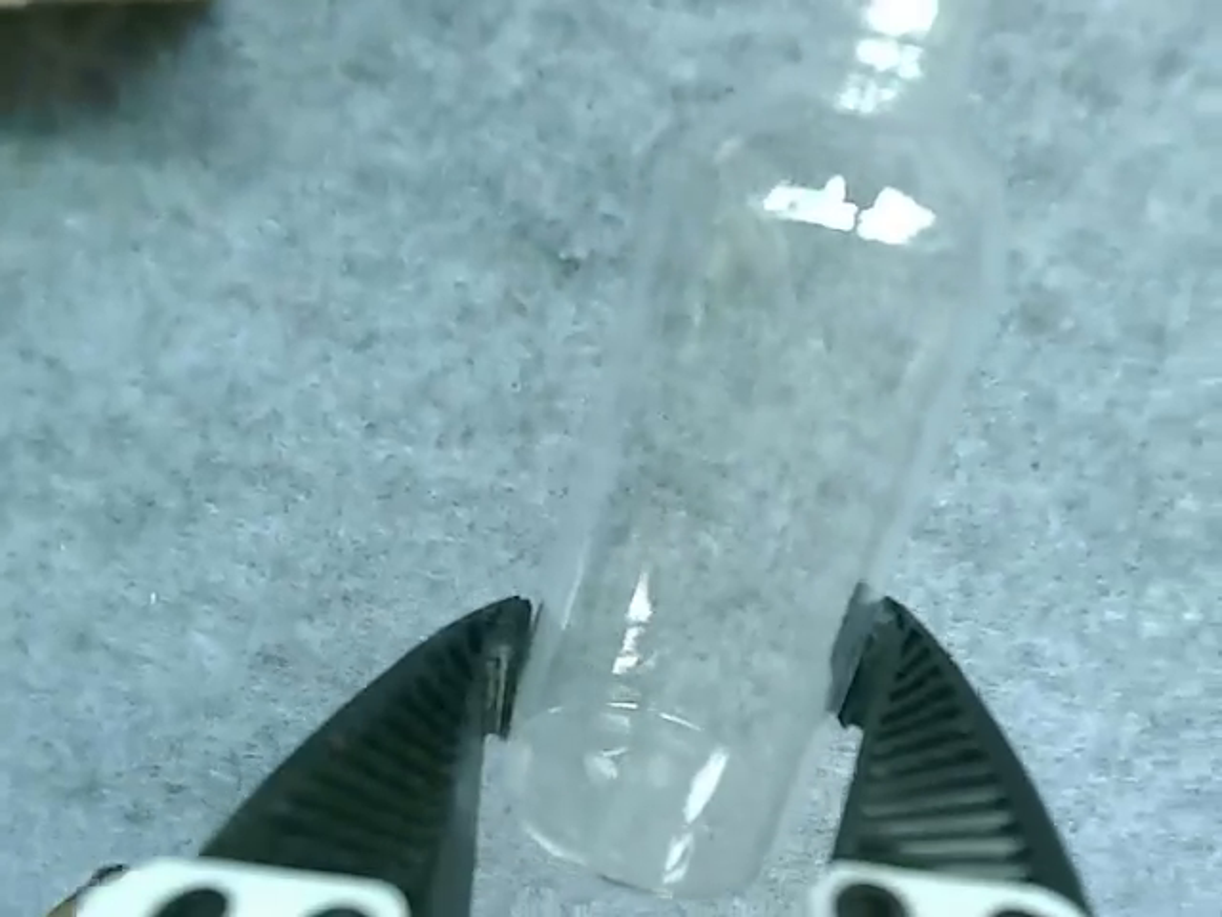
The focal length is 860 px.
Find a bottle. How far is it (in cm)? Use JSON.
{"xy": [808, 316], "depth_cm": 13.7}
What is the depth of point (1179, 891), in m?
0.200
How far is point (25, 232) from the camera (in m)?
0.147
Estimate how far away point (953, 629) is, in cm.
17.3
